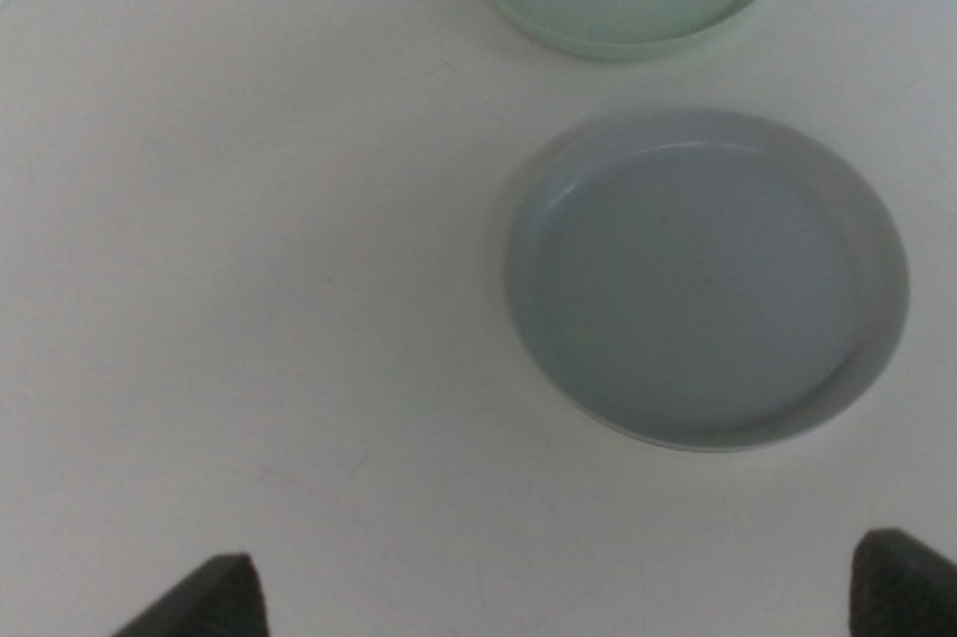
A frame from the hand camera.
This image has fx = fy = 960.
Input: Does a 0.4 meters opening suffice to grasp the shallow round grey plastic bowl at 706,271 across its width?
[A] Yes
[B] No
Output: [A]
Input: Tell me the distance from the camera to the shallow round grey plastic bowl at 706,271.
[A] 0.452 meters
[B] 0.699 meters
Output: [A]
